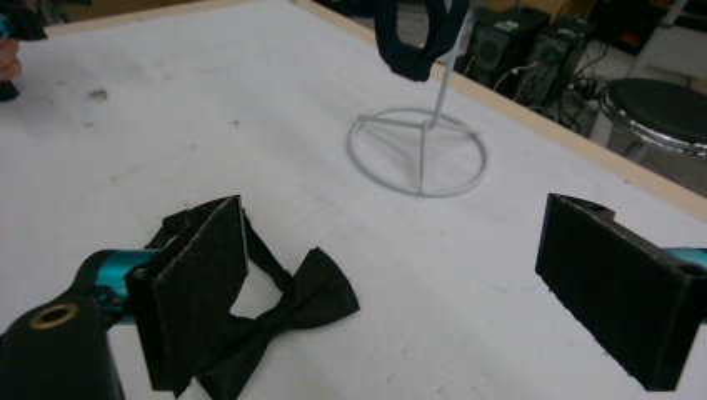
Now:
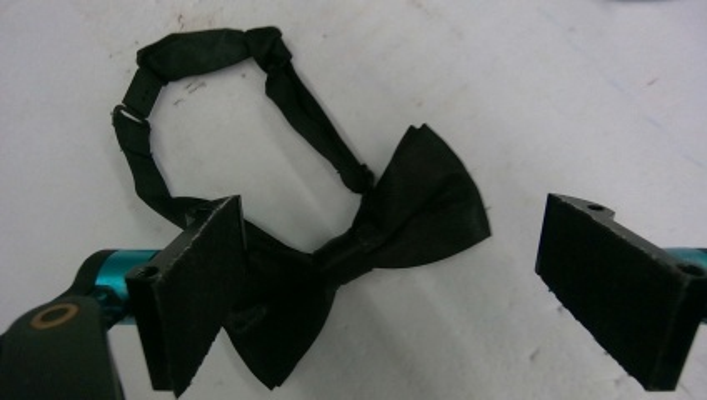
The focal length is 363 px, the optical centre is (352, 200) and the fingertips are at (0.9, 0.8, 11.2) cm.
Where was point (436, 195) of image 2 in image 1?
[326, 285]
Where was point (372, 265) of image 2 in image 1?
[290, 324]
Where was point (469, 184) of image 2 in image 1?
[344, 280]
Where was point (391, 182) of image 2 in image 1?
[300, 276]
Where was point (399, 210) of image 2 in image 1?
[304, 291]
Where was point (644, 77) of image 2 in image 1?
[438, 230]
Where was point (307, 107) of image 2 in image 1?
[260, 245]
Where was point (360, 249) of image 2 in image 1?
[283, 312]
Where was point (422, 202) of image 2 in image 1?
[318, 287]
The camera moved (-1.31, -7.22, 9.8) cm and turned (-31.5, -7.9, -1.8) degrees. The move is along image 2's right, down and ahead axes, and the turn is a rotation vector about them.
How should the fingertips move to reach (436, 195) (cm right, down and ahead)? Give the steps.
In image 1: (326, 285)
Lens distortion: small
With the camera's turn undone = (326, 285) rotated by (31.5, 7.9, 1.8) degrees = (378, 79)
Parallax in y = 79 − 195 = -116 px
Pixels from centre = 79 − 200 = -121 px
Depth = (focal length × move down − pixels from centre × move ahead) ÷ parallax = (363 × (-7.22) − (-121) × 9.8) ÷ (-116) = (-2620.86 − (-1185.8)) ÷ (-116) = -1435.06 ÷ (-116) = 12.4 cm
Right of the camera = (x − centre x) × depth ÷ focal length = (436 − 352) × 12.4 ÷ 363 = 2.9 cm
Down from the camera = (y − centre y) × depth ÷ focal length = (195 − 200) × 12.4 ÷ 363 = -0.2 cm
From the fingertips = (right, down, depth) − fingertips = (2.9, -0.2, 12.4) − (0.9, 0.8, 11.2) = (2.0, -1.0, 1.2) cm
Would closing now pinch that exact spot? maybe
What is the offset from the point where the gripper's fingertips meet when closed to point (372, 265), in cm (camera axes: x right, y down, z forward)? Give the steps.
In image 1: (290, 324)
Lens distortion: small
With the camera's turn undone = (290, 324) rotated by (31.5, 7.9, 1.8) degrees = (342, 117)
Parallax in y = 117 − 265 = -148 px
Pixels from centre = 117 − 200 = -83 px
Depth = (focal length × move down − pixels from centre × move ahead) ÷ parallax = (363 × (-7.22) − (-83) × 9.8) ÷ (-148) = (-2620.86 − (-813.4)) ÷ (-148) = -1807.46 ÷ (-148) = 12.2 cm
Right of the camera = (x − centre x) × depth ÷ focal length = (372 − 352) × 12.2 ÷ 363 = 0.7 cm
Down from the camera = (y − centre y) × depth ÷ focal length = (265 − 200) × 12.2 ÷ 363 = 2.2 cm
From the fingertips = (right, down, depth) − fingertips = (0.7, 2.2, 12.2) − (0.9, 0.8, 11.2) = (-0.2, 1.4, 1.0) cm
Would closing now pinch that exact spot? maybe
